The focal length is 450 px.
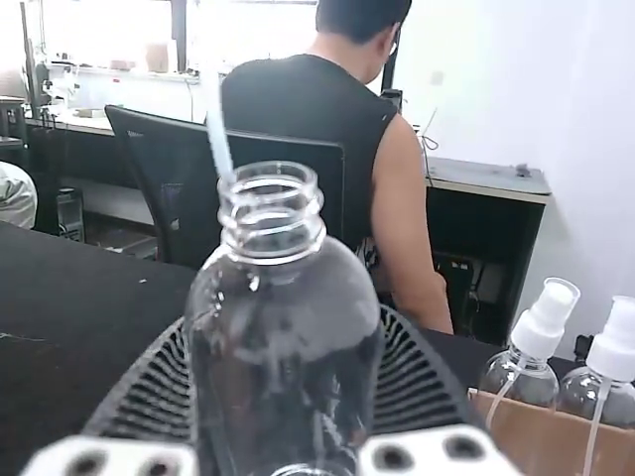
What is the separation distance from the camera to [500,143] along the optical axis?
1713 mm

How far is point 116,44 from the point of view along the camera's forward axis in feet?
7.97

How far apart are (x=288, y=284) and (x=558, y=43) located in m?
1.76

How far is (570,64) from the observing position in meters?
1.50

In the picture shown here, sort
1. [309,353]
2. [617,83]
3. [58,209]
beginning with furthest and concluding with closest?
[58,209], [617,83], [309,353]

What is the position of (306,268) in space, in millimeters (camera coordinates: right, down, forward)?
(-1, 7, 94)

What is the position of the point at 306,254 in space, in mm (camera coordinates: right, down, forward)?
(-1, 5, 93)

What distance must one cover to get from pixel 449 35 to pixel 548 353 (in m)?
1.79

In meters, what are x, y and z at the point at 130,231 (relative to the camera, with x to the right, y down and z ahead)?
(-0.969, -0.006, 2.420)

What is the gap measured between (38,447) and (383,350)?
0.28 metres

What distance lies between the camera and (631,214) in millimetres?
1388

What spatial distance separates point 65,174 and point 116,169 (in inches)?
11.36

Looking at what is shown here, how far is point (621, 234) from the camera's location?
142.3cm

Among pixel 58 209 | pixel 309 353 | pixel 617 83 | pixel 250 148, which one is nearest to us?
pixel 309 353

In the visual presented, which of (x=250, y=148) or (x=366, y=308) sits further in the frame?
(x=250, y=148)

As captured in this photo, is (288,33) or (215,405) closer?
(215,405)

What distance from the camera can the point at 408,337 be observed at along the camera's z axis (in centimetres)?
10.7

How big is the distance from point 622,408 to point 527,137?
62.17 inches

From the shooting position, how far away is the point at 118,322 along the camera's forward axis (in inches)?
16.34

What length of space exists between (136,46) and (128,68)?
0.422ft

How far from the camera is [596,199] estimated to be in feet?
4.83

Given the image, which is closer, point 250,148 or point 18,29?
point 250,148

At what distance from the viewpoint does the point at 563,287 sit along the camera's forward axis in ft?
0.81
